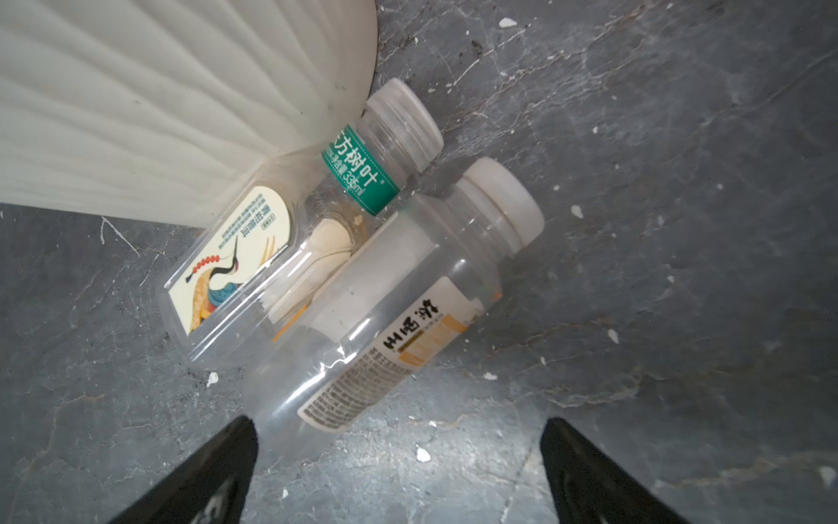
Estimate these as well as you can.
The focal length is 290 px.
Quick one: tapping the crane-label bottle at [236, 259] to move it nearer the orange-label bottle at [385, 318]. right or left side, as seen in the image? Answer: left
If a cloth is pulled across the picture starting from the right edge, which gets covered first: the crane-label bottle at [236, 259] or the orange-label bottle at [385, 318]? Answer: the orange-label bottle
